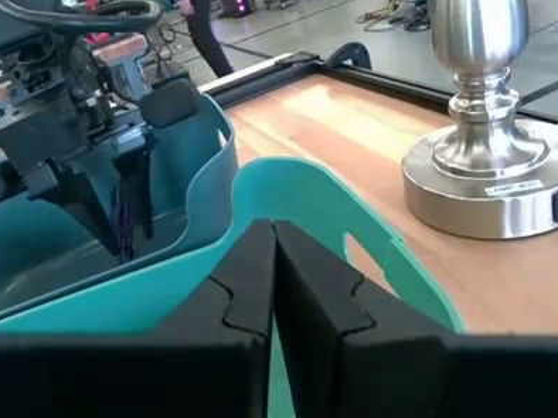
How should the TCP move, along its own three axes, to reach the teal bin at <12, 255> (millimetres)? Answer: left: 231, then down: 194, then forward: 299
